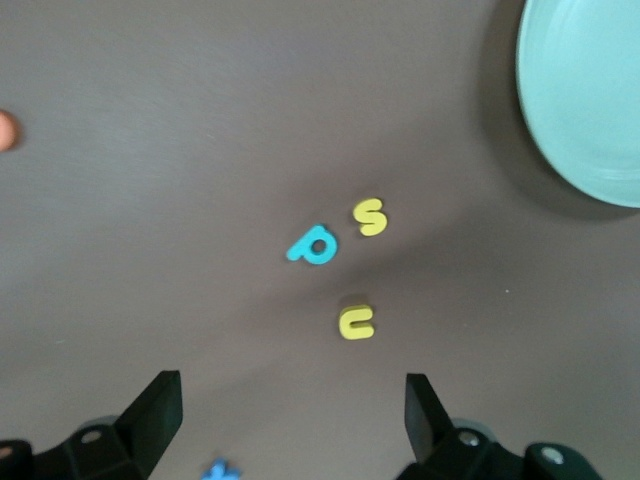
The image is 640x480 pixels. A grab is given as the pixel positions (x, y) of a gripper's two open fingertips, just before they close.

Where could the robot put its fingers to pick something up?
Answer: [[290, 225], [337, 269]]

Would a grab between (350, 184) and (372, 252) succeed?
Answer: Yes

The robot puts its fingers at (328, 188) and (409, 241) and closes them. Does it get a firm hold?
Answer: Yes

